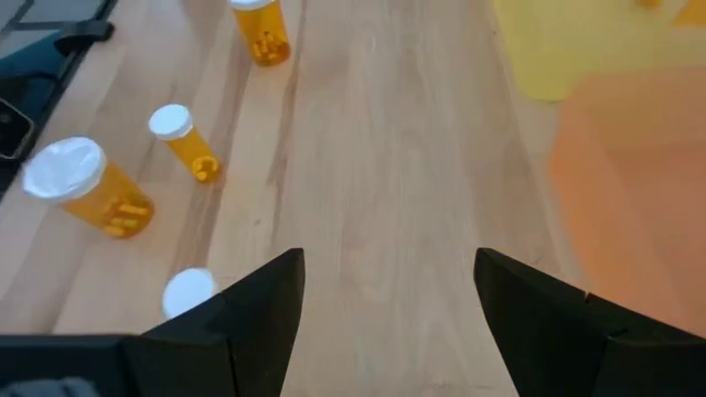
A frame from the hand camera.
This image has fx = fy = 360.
1. Gripper's trailing side when heading for the white cap at (64, 170), camera view: left or right?
A) left
B) right
B
2. Suppose a half-photo thumbnail must exclude the part of the orange bin at (629, 152). Which half, left or right, should it show?
A) left
B) right
A
3. Ignoring the half of the frame that the white cap at (64, 170) is missing from, which half remains to look at, right or left?
A) left
B) right
A
